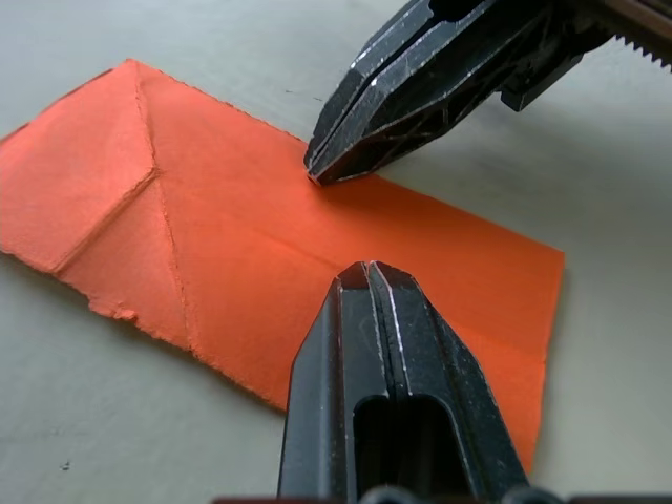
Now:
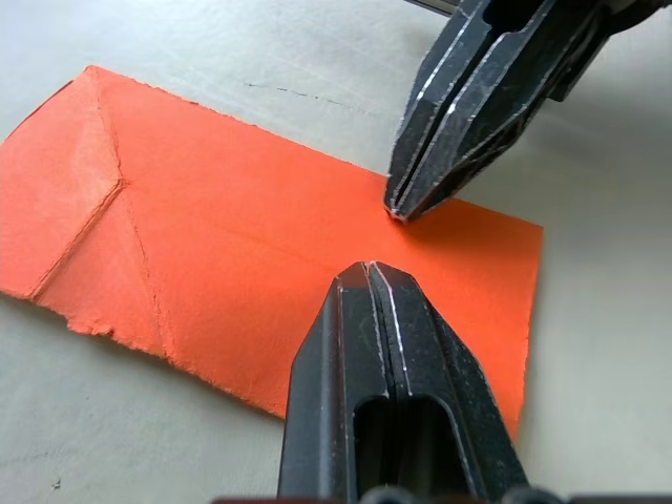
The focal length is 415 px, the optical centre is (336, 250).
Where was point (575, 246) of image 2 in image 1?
[596, 279]
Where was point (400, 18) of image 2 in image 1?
hidden
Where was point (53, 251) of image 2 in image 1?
[83, 228]
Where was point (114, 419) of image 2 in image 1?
[129, 405]
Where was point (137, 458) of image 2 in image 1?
[148, 447]
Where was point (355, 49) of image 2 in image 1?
hidden
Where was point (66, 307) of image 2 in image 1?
[89, 286]
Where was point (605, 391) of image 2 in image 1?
[621, 424]
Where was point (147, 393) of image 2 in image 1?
[165, 381]
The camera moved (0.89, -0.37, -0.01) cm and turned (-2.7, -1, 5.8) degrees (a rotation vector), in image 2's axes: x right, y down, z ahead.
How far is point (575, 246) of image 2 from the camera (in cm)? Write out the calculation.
Same point in image 1: (596, 279)
Lens distortion: small
With the camera's turn undone = (596, 279) rotated by (2.7, 1, -5.8) degrees = (607, 233)
Disparity in x = 607 - 575 = 32 px
Pixels from centre = 607 - 336 = 271 px
Depth = (focal length · move right - pixels from centre · move ahead) / disparity = (415 · 0.89 - 271 · (-0.01)) / 32 = (369.35 - (-2.71)) / 32 = 372.06 / 32 = 11.6 cm
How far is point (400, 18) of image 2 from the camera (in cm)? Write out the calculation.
Same point in image 1: hidden, so can't triangulate
Depth by eye ≈ 17.0 cm
